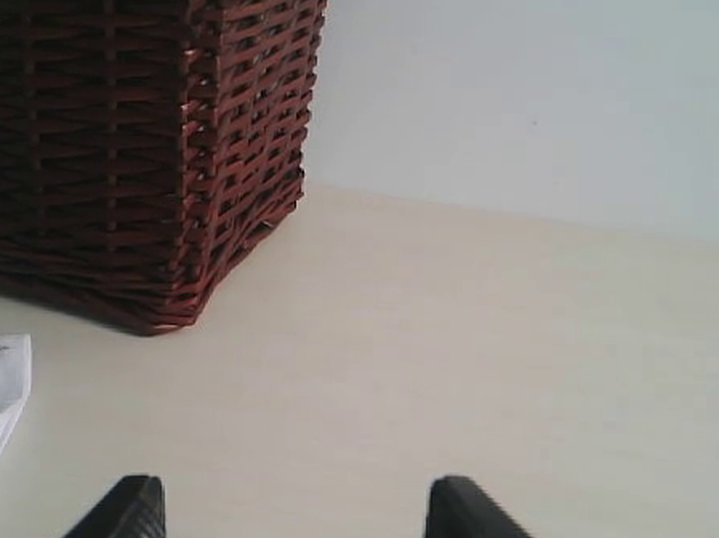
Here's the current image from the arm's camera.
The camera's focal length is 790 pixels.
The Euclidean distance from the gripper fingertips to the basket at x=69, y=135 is 338 millimetres.
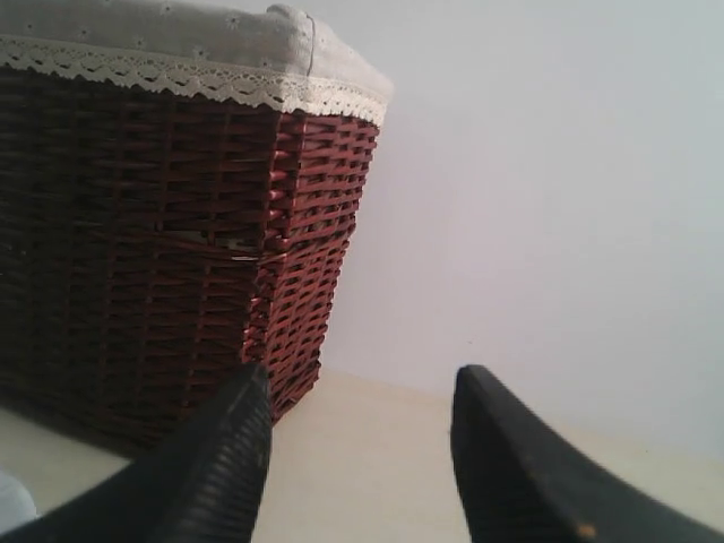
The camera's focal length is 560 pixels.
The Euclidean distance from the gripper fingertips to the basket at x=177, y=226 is 327 millimetres.
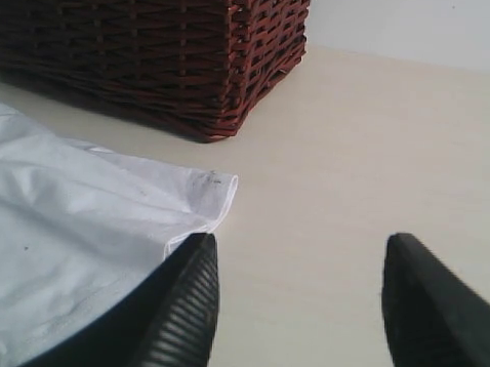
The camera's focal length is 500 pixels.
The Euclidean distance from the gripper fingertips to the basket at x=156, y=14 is 337 millimetres.
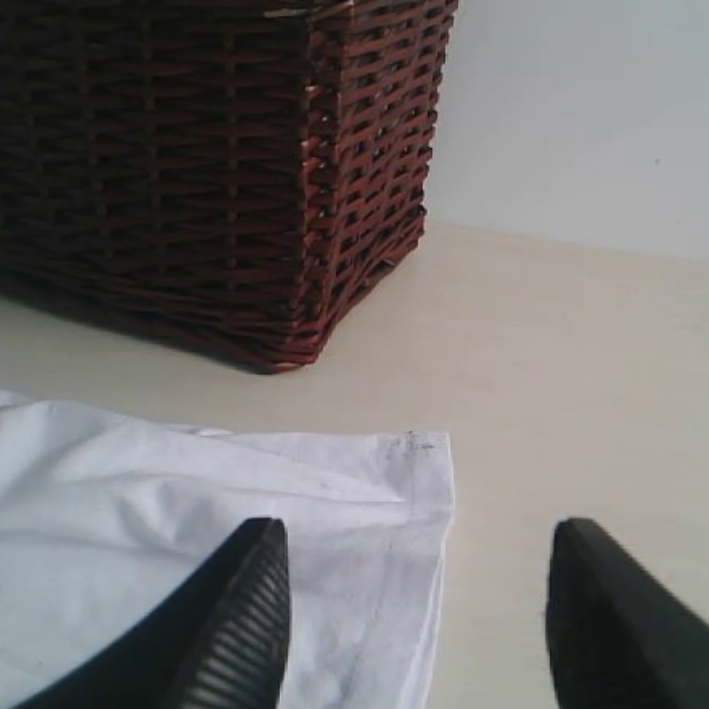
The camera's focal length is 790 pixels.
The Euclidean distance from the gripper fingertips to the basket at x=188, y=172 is 338 millimetres.
